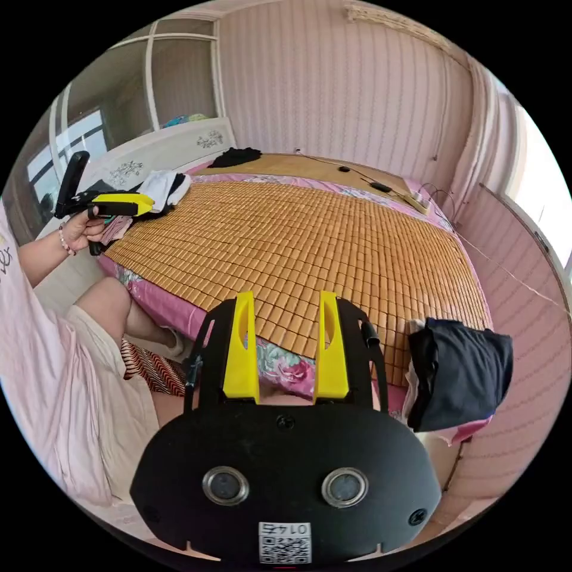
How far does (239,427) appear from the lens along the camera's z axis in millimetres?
41

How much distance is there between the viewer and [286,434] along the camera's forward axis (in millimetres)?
40

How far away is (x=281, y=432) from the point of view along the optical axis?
0.041m
